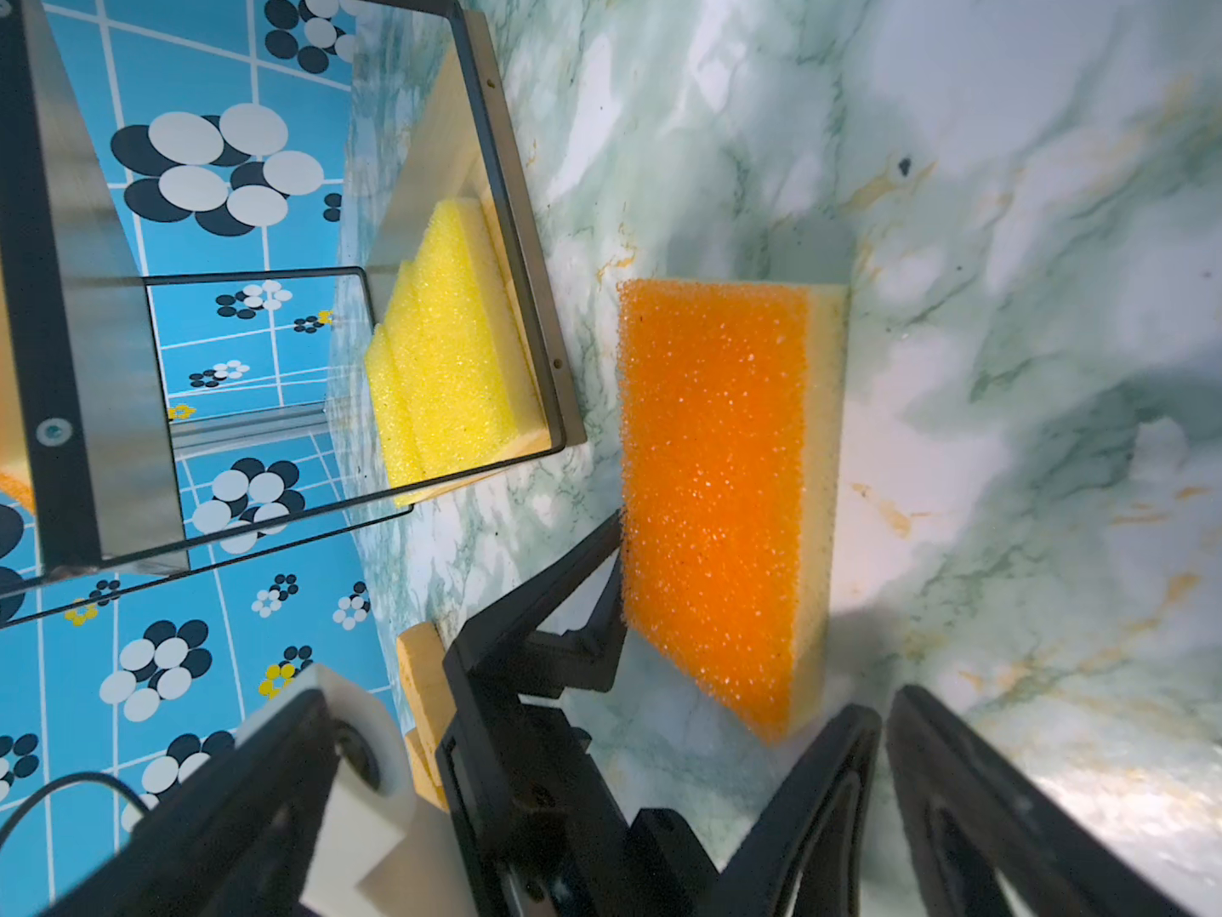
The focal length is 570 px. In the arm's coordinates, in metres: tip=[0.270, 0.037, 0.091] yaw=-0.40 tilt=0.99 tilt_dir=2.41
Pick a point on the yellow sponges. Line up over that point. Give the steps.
Yellow sponges: at (445, 356)
Where the gripper would land: (880, 568)
Gap right in the image ≈ -0.215 m
Gap up in the image ≈ 0.031 m
Image right, in the arm's axes = (cos(yaw), sin(yaw)) = (cos(-0.40), sin(-0.40)) = (0.921, -0.389)
Image up, in the arm's axes = (-sin(yaw), cos(yaw)) = (0.389, 0.921)
Move = gap right × image right + gap up × image up = -0.215 × (0.921, -0.389) + 0.031 × (0.389, 0.921) = (-0.186, 0.112) m
New position = tip + move = (0.270, 0.037) + (-0.186, 0.112) = (0.084, 0.149) m
Distance to move = √((-0.186)² + 0.112²) = 0.217 m
Already lined up (within 0.02 m)? 0.217 ≥ 0.02, so no
